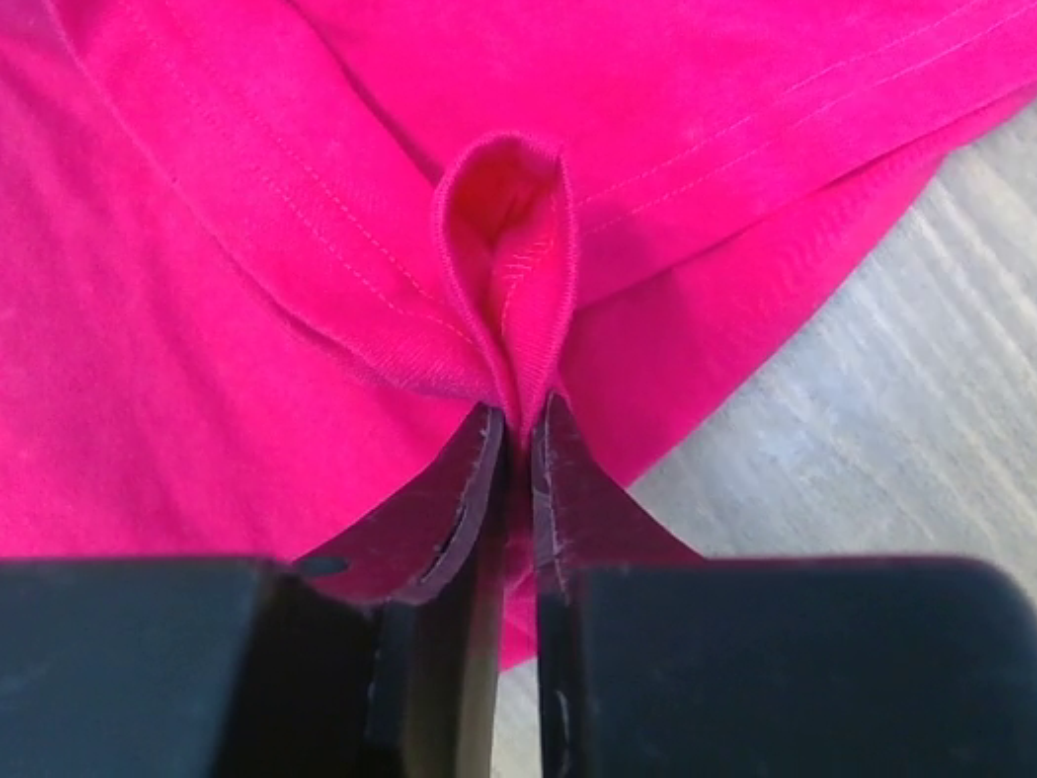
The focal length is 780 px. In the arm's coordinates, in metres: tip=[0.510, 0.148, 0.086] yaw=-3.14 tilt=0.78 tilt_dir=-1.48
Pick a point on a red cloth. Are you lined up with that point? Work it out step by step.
Red cloth: pixel (226, 265)
Spot straight below the gripper: (541, 373)
Error right in the image ≈ -0.078 m
Error up in the image ≈ 0.026 m
Image right, in the arm's axes = (cos(yaw), sin(yaw)) = (cos(-3.14), sin(-3.14)) = (-1.000, -0.002)
Image up, in the arm's axes = (-sin(yaw), cos(yaw)) = (0.002, -1.000)
Move = error right * image right + error up * image up = -0.078 * (-1.000, -0.002) + 0.026 * (0.002, -1.000) = (0.078, -0.026) m
Target = tip + move = (0.510, 0.148) + (0.078, -0.026) = (0.588, 0.122) m
Length of the move = sqrt(0.078^2 + (-0.026)^2) = 0.082 m
Lined up (within 0.02 m)? 0.082 >= 0.02, so no
